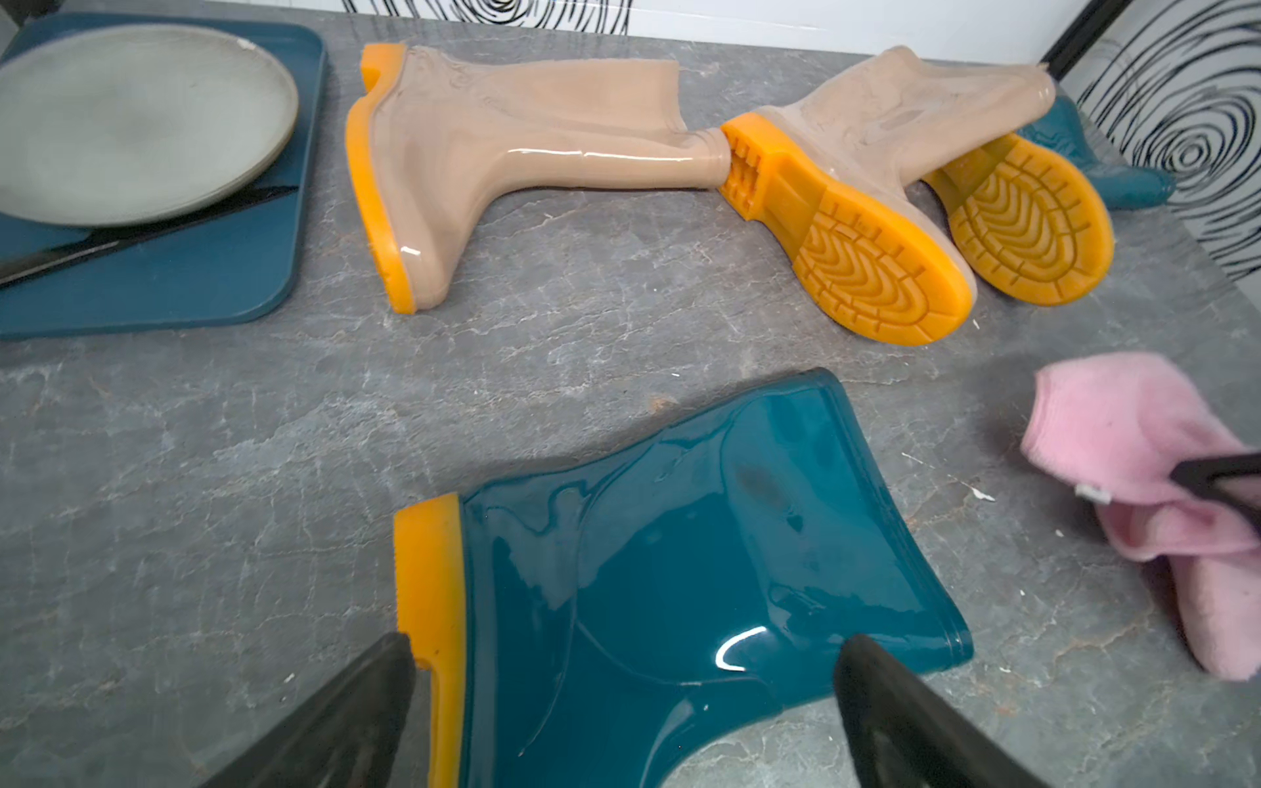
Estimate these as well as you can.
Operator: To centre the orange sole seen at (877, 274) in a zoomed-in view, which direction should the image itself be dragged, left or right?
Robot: left
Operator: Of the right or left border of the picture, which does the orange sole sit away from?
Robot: left
